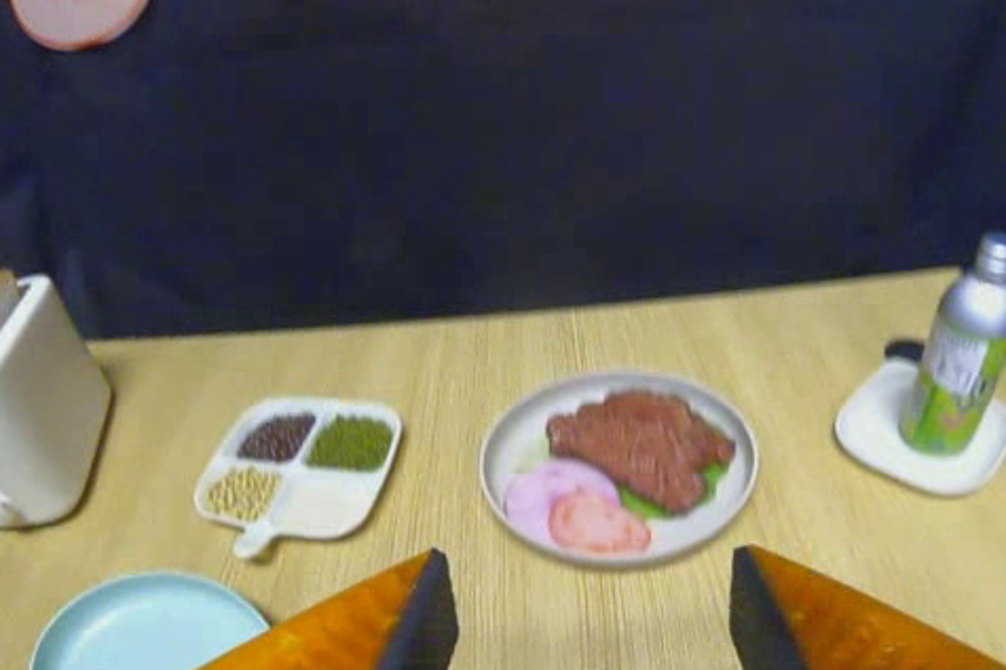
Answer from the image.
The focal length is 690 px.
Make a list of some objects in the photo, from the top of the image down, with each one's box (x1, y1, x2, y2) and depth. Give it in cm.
- brown steak: [547, 389, 733, 514], 49.6 cm
- white divided dish: [192, 397, 402, 560], 48.1 cm

